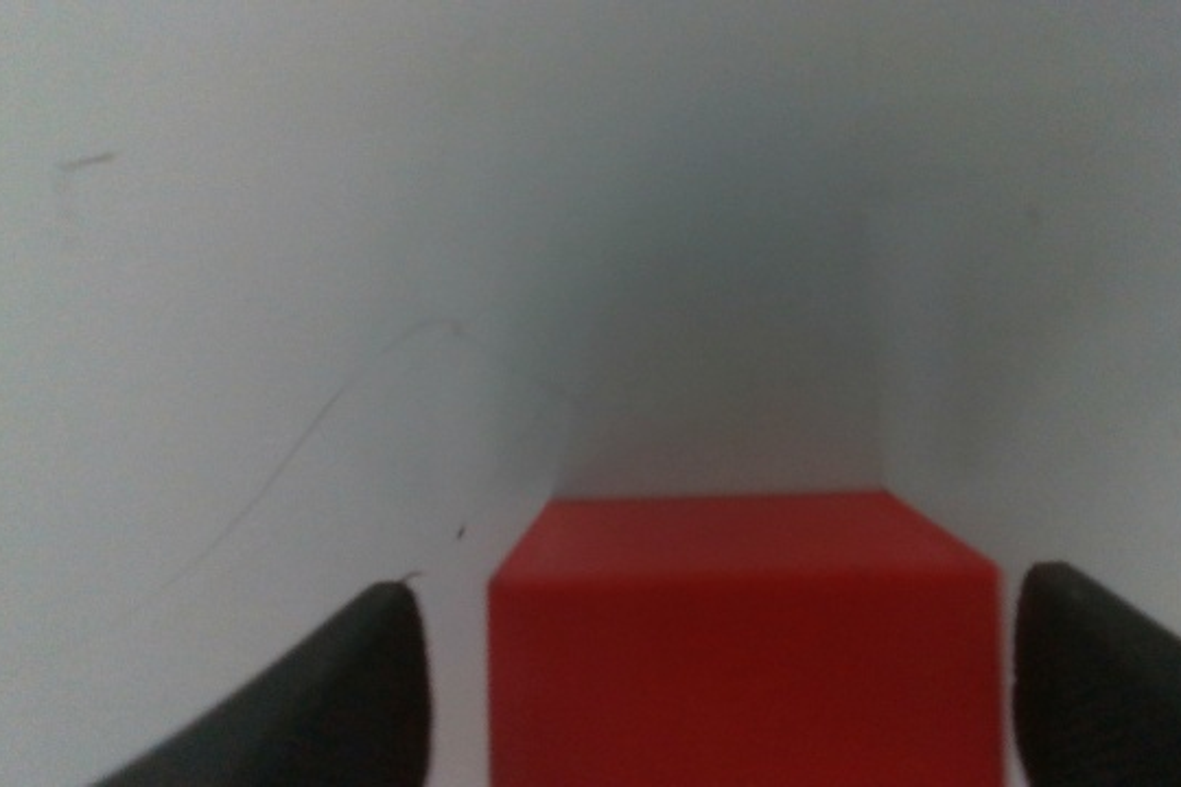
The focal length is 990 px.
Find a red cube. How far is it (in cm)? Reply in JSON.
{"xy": [742, 641], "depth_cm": 11.0}
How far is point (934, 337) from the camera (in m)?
0.16
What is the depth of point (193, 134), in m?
0.15
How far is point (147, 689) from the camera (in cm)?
15.4
